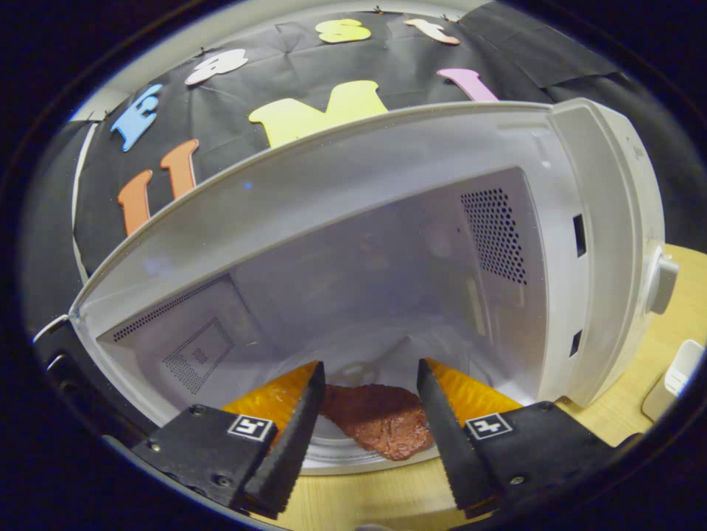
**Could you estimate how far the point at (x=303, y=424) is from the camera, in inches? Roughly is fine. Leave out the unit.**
3

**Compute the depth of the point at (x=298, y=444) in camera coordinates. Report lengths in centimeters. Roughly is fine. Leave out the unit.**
6

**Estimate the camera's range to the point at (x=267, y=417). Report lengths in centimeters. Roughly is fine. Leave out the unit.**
7

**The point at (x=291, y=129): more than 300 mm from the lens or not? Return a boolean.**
true

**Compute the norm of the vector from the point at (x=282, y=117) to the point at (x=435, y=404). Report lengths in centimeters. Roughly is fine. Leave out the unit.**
66

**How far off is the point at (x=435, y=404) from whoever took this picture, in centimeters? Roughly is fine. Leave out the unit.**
8

